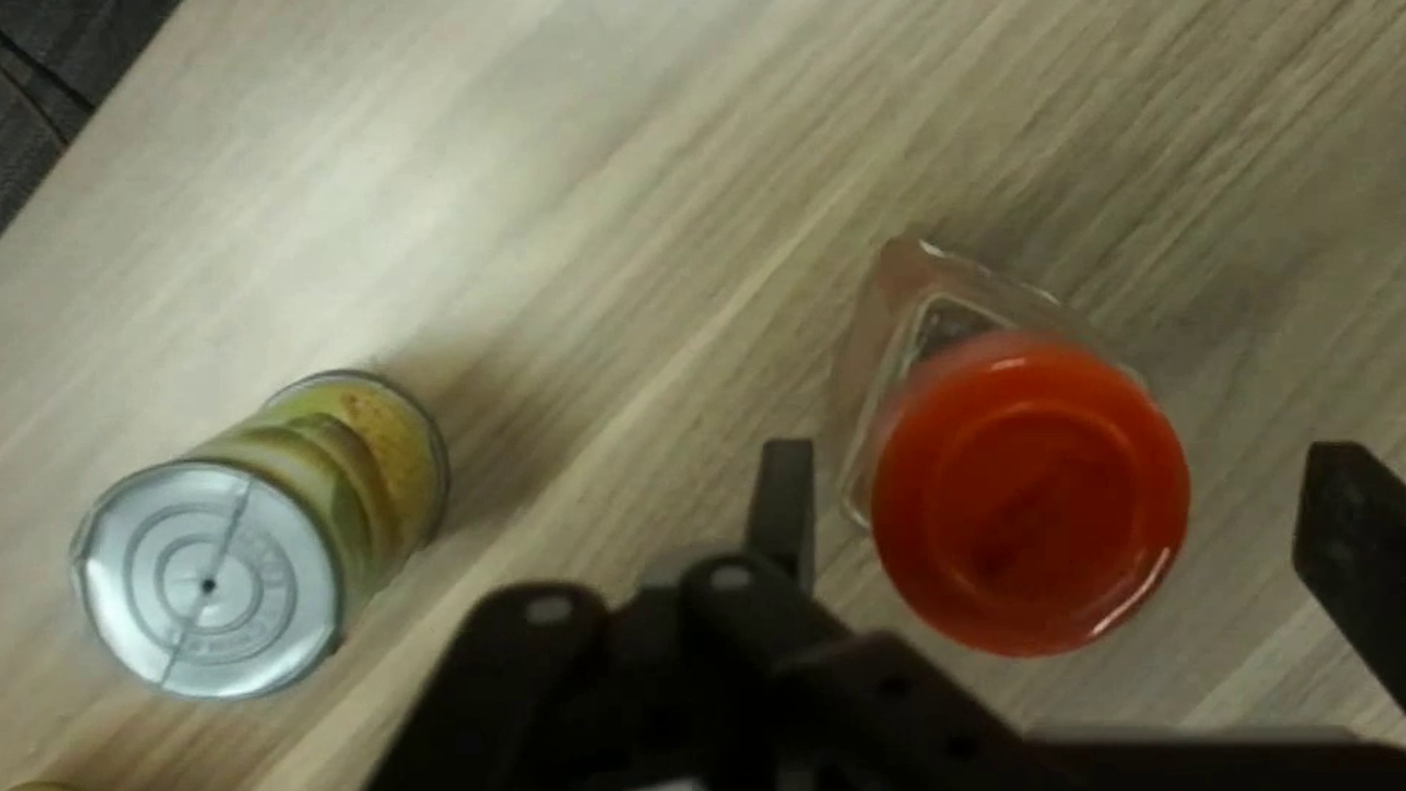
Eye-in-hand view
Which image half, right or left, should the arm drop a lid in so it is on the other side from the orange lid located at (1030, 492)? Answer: Left.
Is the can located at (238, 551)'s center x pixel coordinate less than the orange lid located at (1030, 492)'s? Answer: Yes.
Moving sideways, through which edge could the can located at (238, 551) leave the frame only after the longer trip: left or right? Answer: Right.
